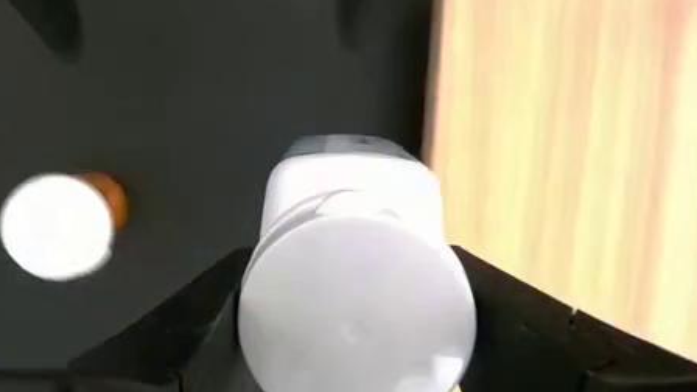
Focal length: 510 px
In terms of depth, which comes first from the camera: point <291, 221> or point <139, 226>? Point <291, 221> is the nearer one.
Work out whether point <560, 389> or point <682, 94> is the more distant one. Point <682, 94> is the more distant one.
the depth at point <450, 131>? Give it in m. 0.266 metres.
